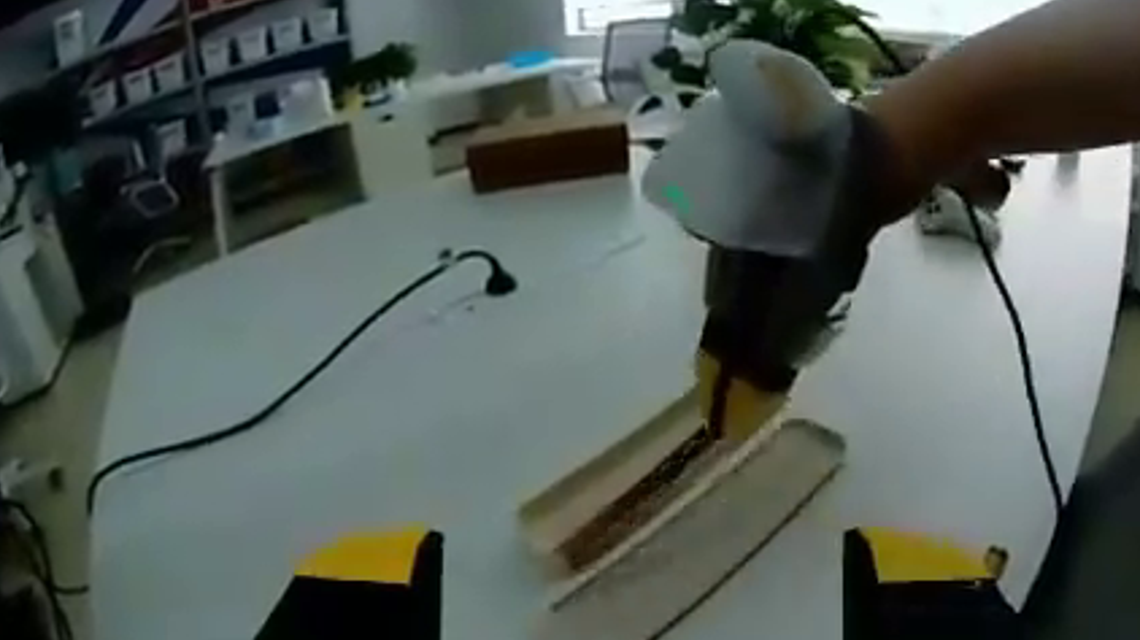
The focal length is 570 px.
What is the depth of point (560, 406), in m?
0.462
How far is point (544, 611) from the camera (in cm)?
28.6
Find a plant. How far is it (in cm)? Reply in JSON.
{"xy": [806, 17], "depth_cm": 94.8}
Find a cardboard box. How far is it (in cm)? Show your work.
Position in the image: (530, 152)
Opposite edges: (469, 161), (627, 138)
Size in pixels = √((627 - 469)² + (161 - 138)²) = 160 px
Actual size ≈ 29.3 cm
Distance = focal length · actual size / size in pixels = 570 · 29.3 / 160 = 104.4 cm
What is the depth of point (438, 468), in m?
0.398
